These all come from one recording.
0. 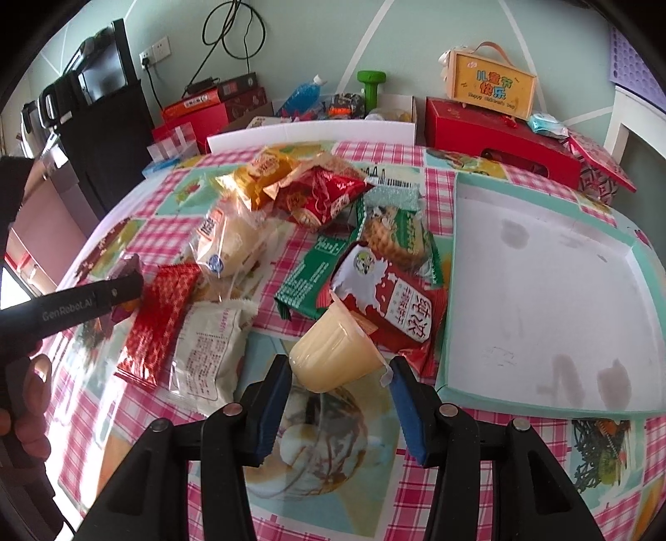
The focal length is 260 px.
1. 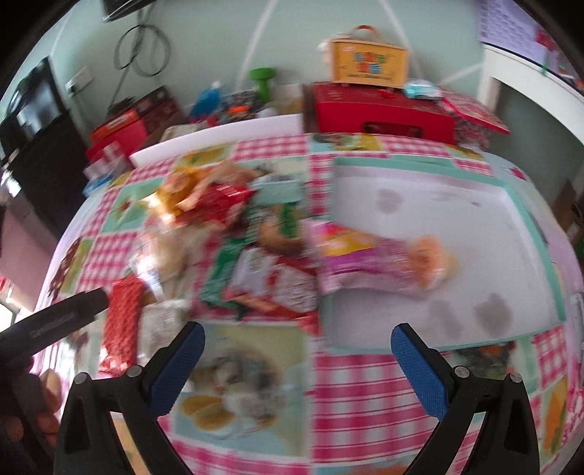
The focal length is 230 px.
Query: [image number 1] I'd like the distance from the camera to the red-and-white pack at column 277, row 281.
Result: 6.8 inches
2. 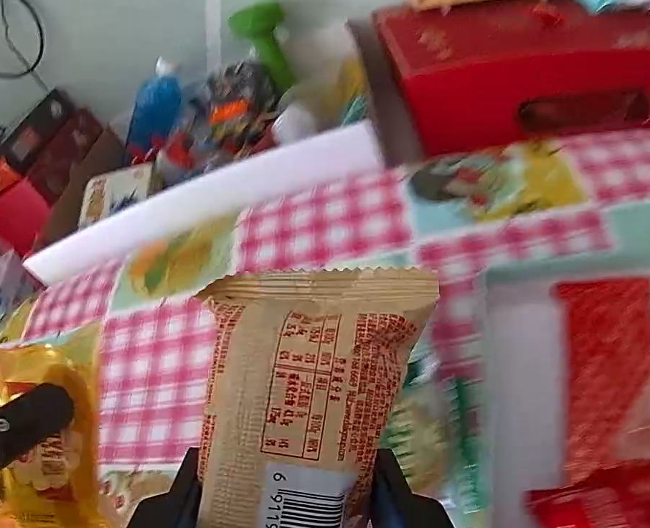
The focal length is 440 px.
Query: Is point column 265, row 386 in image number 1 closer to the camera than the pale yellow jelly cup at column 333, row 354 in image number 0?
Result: No
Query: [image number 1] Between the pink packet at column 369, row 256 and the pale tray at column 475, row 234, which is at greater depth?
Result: The pale tray
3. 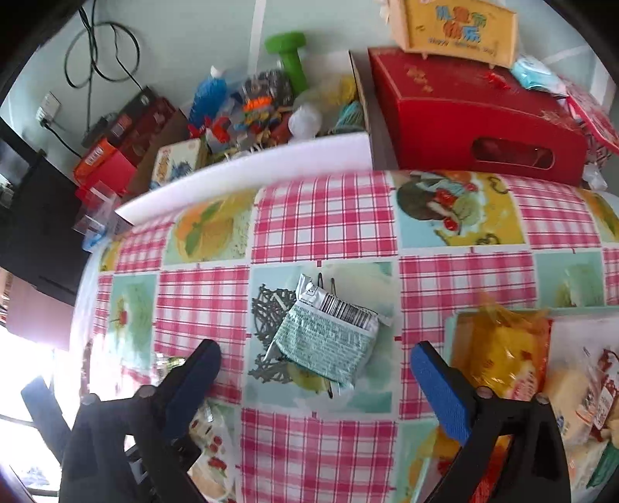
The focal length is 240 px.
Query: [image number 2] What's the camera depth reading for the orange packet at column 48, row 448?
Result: 5.1 inches
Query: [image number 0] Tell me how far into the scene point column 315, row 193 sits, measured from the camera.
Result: 7.7 inches
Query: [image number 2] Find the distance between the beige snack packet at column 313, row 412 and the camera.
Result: 3.6 inches
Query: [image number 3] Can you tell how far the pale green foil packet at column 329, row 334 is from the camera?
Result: 5.8 inches
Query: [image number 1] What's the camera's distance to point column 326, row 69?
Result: 19.1 inches
